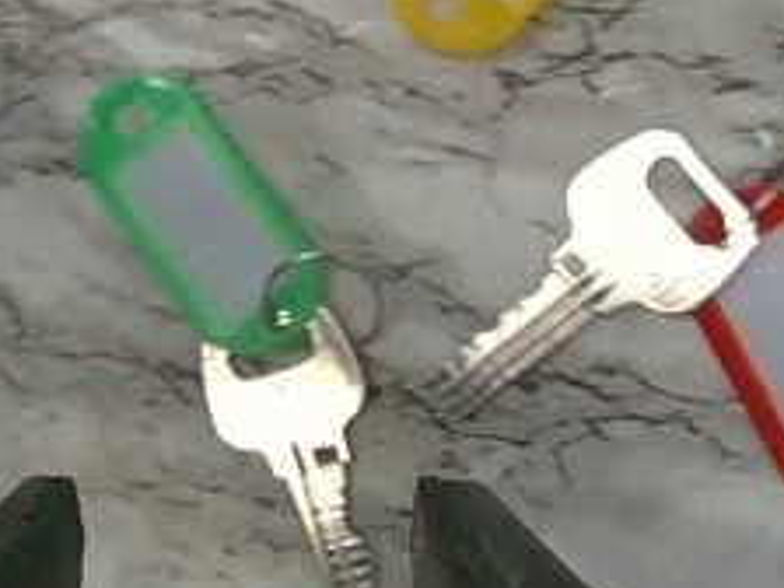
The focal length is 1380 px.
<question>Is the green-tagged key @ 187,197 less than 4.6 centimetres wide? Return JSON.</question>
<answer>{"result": true}</answer>
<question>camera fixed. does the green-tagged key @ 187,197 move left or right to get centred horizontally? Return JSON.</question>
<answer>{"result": "right"}</answer>
